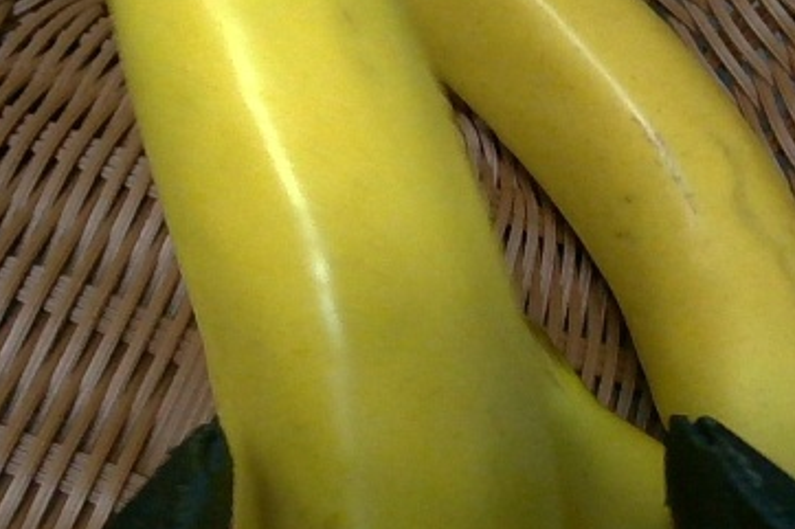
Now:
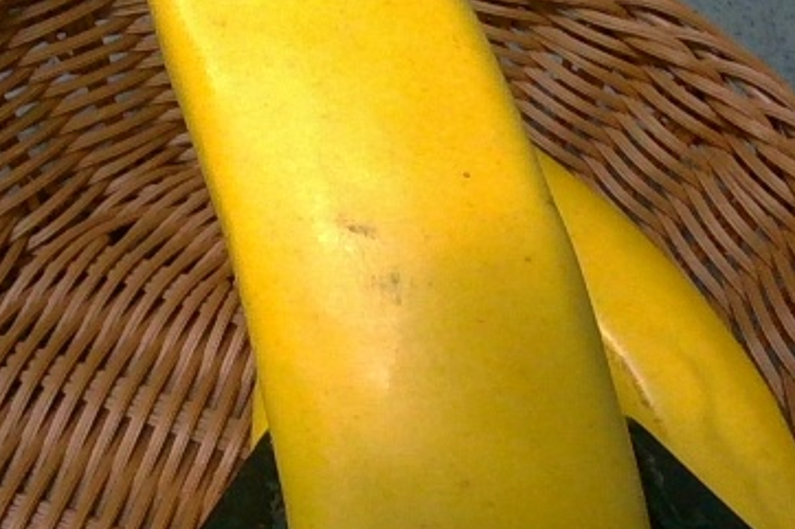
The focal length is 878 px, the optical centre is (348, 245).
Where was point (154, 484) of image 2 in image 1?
[154, 257]
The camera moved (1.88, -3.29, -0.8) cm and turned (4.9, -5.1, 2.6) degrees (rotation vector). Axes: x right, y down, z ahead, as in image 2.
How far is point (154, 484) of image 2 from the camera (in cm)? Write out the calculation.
In image 1: (154, 257)
Lens distortion: small
With the camera's turn undone = (154, 257) rotated by (-4.9, 5.1, -2.6) degrees = (236, 339)
Shift in y = 339 − 484 = -145 px
Pixels from centre = 339 − 245 = 94 px
Depth = (focal length × move down − pixels from centre × move ahead) ÷ shift = (878 × (-3.29) − 94 × (-0.8)) ÷ (-145) = (-2888.62 − (-75.2)) ÷ (-145) = -2813.42 ÷ (-145) = 19.4 cm
